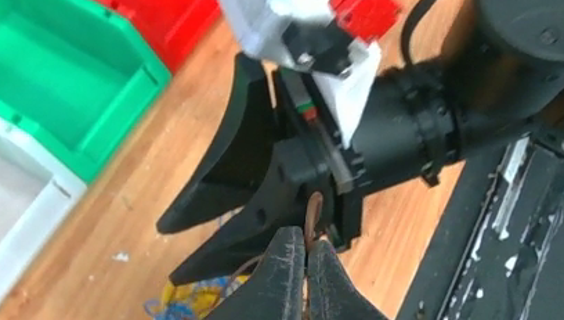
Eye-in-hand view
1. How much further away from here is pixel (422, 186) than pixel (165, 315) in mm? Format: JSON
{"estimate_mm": 83}
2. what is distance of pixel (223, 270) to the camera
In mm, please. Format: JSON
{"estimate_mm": 315}
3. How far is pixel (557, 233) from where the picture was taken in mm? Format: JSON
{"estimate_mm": 550}
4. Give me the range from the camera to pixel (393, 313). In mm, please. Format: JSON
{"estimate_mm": 506}
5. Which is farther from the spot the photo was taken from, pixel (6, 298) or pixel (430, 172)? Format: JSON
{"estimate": "pixel (6, 298)"}
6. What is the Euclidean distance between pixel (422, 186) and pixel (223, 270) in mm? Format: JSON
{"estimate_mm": 292}
